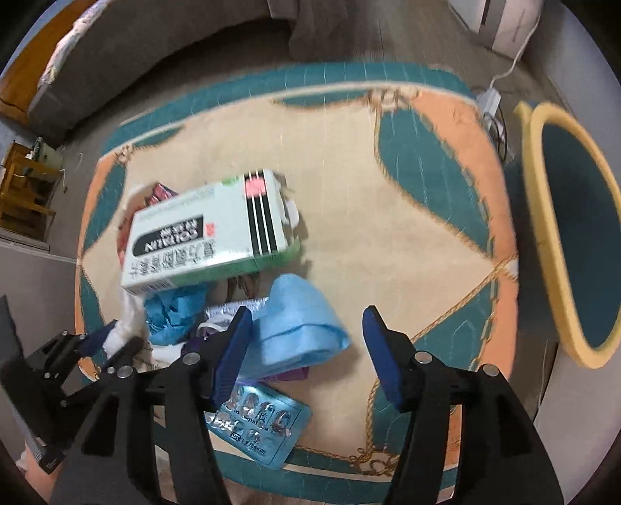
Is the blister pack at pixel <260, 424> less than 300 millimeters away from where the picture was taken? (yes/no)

yes

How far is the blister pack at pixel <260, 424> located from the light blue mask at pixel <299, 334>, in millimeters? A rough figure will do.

Somewhere around 97 millimeters.

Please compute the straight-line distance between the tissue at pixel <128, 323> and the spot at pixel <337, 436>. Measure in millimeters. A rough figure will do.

Roughly 200 millimeters in a straight line.

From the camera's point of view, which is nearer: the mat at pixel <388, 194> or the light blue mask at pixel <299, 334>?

The light blue mask is closer to the camera.

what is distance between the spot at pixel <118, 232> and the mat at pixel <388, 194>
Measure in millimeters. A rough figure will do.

roughly 240 millimeters

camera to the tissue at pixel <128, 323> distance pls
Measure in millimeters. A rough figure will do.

That's 168 millimeters.

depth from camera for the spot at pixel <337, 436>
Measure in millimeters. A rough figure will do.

Maybe 134 millimeters.

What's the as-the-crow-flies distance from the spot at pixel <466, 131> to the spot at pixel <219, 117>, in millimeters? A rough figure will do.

233 millimeters or so.

